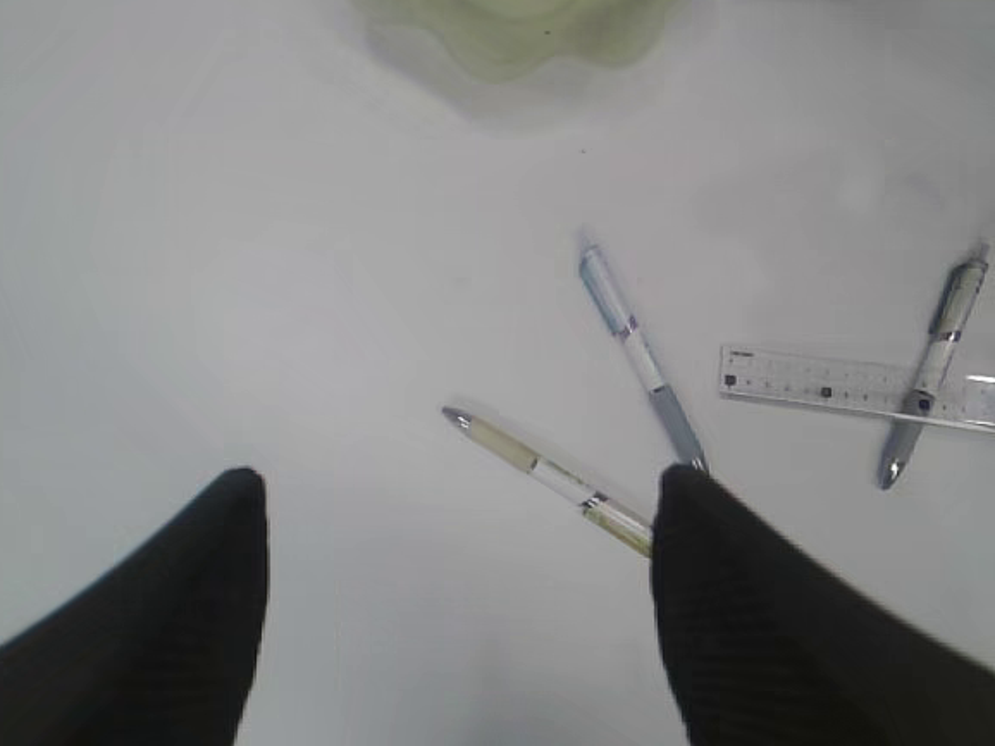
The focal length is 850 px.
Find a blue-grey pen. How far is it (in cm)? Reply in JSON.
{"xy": [594, 271], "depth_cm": 46.3}
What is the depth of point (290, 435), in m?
0.449
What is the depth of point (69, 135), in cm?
47.2
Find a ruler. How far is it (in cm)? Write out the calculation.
Pixel: (863, 388)
Opposite edges: (855, 413), (861, 361)
Span in the image = sqrt((861 - 855)^2 + (413 - 361)^2) = 52 px
Real span: about 2.8 cm
Distance = focal length * real span / span in the image = 850 * 2.8 / 52 = 45.8 cm
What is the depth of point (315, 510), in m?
0.443
